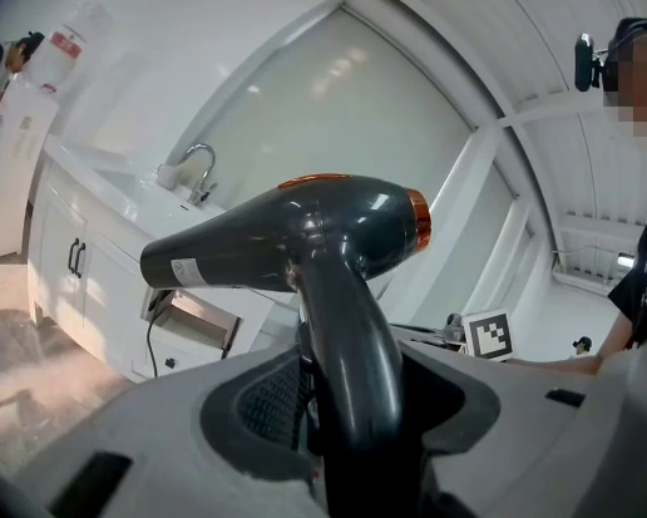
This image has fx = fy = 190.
The image puts pixel (421, 208) at a depth of 11.6 centimeters.
The segment joining pixel (421, 208) and pixel (477, 123) has a length of 201.7 centimeters.
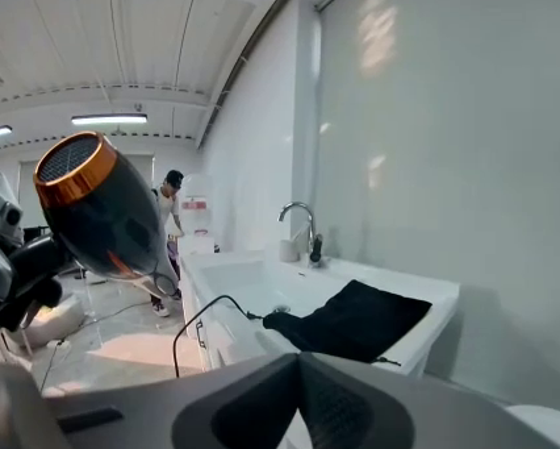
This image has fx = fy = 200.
The image puts pixel (450, 285) at a depth of 38.9 centimeters.
The segment joining pixel (326, 158) and pixel (189, 115) has a length of 368.5 centimeters.
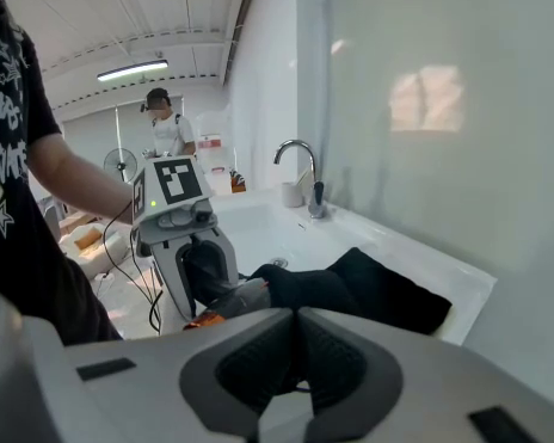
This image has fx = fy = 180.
The image puts pixel (379, 318) at a depth of 24.0 centimeters.
The segment joining pixel (399, 141) and pixel (321, 364) has a length of 59.8 centimeters.
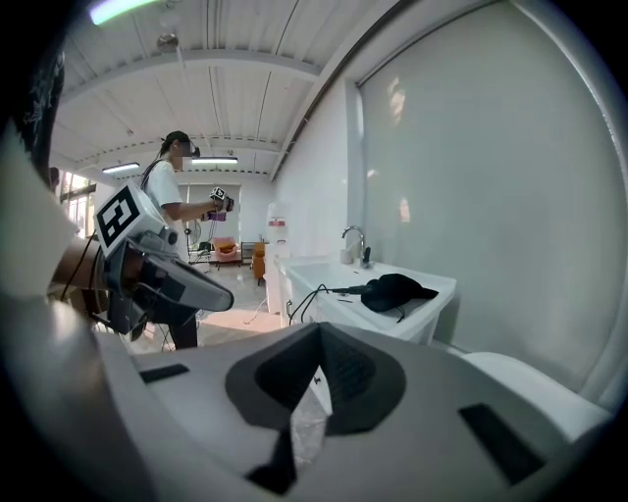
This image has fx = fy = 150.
The image puts pixel (337, 191) at a depth of 124.8 centimeters.
The segment joining pixel (419, 221) and pixel (439, 159) has a length of 36.5 centimeters.
